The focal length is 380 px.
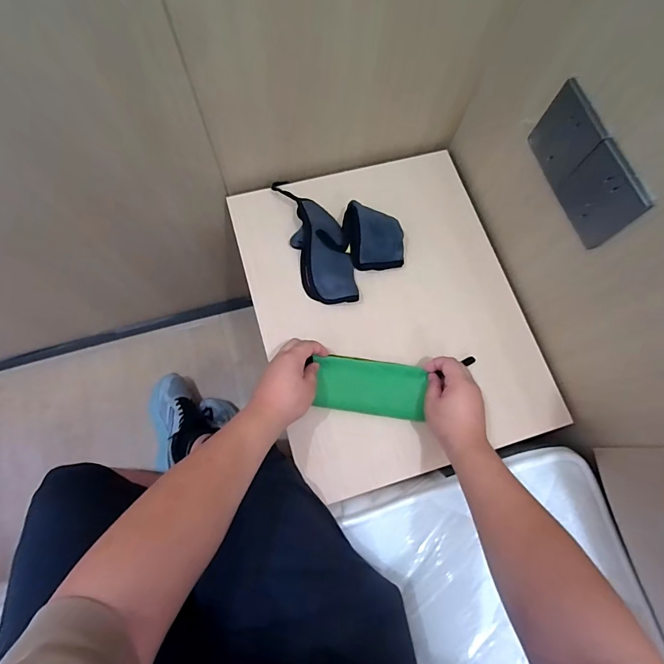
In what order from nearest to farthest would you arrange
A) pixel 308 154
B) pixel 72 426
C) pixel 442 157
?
pixel 308 154 → pixel 442 157 → pixel 72 426

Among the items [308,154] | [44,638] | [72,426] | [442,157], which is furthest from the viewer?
[72,426]

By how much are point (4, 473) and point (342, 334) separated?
0.961 metres

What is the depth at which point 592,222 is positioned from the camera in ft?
1.436

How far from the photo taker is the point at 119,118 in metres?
0.466

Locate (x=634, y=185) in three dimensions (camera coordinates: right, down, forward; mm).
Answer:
(302, -146, 380)

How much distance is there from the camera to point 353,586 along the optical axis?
0.424 metres

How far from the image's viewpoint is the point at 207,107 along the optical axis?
1.564ft

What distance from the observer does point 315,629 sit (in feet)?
1.300

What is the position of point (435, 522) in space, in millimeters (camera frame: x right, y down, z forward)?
(139, 256, 512)

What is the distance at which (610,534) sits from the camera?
50.2cm

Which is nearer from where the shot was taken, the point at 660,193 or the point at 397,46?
the point at 660,193

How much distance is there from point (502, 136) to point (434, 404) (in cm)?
39.3

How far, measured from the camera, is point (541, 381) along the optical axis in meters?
0.567

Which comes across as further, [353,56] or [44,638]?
[353,56]

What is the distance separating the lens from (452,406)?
18.29 inches

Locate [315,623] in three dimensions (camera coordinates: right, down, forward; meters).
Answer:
(-0.017, 0.306, 0.400)

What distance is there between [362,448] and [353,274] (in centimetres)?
25.8

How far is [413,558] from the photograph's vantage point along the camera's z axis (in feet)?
1.659

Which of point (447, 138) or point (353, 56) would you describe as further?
point (447, 138)

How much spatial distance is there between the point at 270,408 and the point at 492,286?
0.404 metres

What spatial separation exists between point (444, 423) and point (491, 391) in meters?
0.140

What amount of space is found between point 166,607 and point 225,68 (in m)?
0.528
